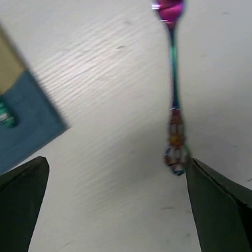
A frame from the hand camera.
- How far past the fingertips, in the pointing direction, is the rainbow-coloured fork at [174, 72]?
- 10.9 cm
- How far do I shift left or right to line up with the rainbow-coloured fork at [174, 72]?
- 4.7 cm right
